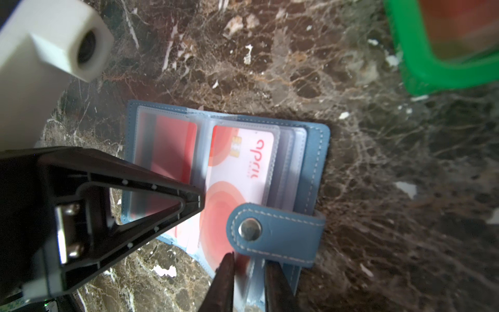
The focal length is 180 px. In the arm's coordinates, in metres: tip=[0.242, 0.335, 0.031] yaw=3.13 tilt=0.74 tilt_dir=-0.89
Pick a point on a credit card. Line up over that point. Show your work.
Credit card: at (240, 159)
Where the gripper would land: (248, 260)
Error right in the image ~ -0.012 m
Error up in the image ~ 0.053 m
Image right, in the arm's axes = (cos(yaw), sin(yaw)) = (cos(3.13), sin(3.13)) = (-1.000, 0.012)
Image up, in the arm's axes = (-sin(yaw), cos(yaw)) = (-0.012, -1.000)
Move = error right * image right + error up * image up = -0.012 * (-1.000, 0.012) + 0.053 * (-0.012, -1.000) = (0.011, -0.053) m
New position = tip + move = (0.242, 0.335) + (0.011, -0.053) = (0.253, 0.282) m
Length of the move = sqrt(0.011**2 + (-0.053)**2) = 0.054 m
Lined up to begin with (within 0.02 m)? 0.054 >= 0.02, so no
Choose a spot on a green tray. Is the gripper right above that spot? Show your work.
Green tray: at (430, 75)
Where the gripper would land: (248, 260)
Error right in the image ~ 0.068 m
Error up in the image ~ 0.068 m
Image right, in the arm's axes = (cos(yaw), sin(yaw)) = (cos(3.13), sin(3.13)) = (-1.000, 0.012)
Image up, in the arm's axes = (-sin(yaw), cos(yaw)) = (-0.012, -1.000)
Move = error right * image right + error up * image up = 0.068 * (-1.000, 0.012) + 0.068 * (-0.012, -1.000) = (-0.069, -0.067) m
New position = tip + move = (0.242, 0.335) + (-0.069, -0.067) = (0.173, 0.268) m
Length of the move = sqrt((-0.069)**2 + (-0.067)**2) = 0.096 m
Lined up (within 0.02 m)? 0.096 >= 0.02, so no
